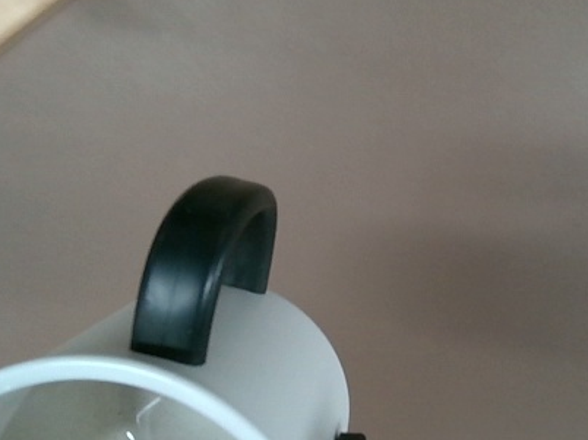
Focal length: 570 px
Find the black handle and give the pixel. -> [202, 272]
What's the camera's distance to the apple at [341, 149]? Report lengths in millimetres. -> This image doesn't seem to have an apple in it.
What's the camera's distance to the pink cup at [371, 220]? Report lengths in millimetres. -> This image doesn't seem to have a pink cup in it.
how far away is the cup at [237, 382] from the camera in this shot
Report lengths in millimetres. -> Roughly 119 mm from the viewpoint.
